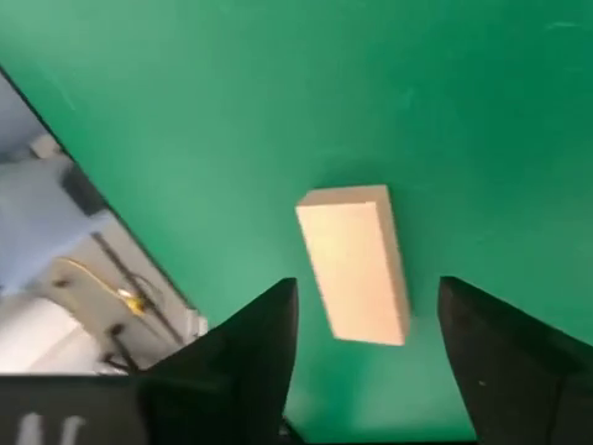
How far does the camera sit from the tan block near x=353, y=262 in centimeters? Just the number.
15
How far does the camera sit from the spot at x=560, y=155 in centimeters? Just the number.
11
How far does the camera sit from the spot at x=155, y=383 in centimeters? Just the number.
4
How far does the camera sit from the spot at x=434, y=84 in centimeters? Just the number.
11
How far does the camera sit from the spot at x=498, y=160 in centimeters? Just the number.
11
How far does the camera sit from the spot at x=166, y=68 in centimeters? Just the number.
16
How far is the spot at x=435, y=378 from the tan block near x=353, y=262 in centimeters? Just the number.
7
